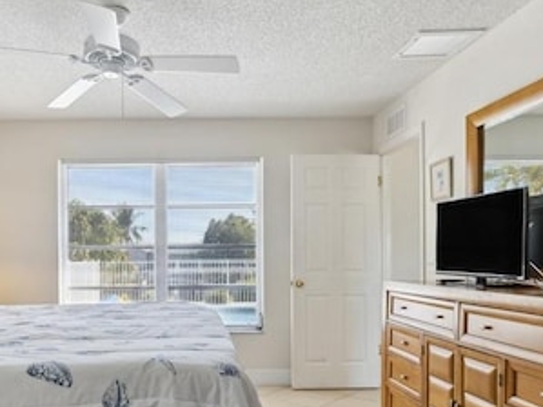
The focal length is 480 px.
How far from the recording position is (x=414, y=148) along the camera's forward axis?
467 cm

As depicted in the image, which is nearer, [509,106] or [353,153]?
[509,106]

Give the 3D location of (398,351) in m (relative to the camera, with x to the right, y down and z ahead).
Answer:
(0.72, 0.89, 2.96)

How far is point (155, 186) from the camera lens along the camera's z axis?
176 inches

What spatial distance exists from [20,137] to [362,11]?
10.2 feet

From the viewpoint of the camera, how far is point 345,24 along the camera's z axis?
2925mm

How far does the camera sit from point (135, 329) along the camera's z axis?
75.8 inches

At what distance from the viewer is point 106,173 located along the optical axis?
4.44 meters

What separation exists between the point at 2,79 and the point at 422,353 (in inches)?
127

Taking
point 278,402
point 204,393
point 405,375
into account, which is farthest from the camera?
point 278,402

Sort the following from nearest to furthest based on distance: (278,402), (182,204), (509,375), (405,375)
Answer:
(509,375), (405,375), (278,402), (182,204)

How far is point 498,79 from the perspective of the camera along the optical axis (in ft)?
10.2

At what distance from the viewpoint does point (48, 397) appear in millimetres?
1184

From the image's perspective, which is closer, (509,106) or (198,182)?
(509,106)

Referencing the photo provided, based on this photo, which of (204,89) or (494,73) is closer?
(494,73)

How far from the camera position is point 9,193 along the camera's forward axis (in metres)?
4.11

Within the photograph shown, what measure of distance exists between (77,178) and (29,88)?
3.69ft

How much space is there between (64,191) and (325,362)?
285 centimetres

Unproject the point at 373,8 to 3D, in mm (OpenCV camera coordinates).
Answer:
(475, -976, 2770)

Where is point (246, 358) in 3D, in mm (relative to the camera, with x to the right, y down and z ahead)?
(-255, 1464, 4396)

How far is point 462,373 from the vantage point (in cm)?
237

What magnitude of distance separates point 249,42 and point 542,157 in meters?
1.65

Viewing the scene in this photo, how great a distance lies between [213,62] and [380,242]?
100 inches
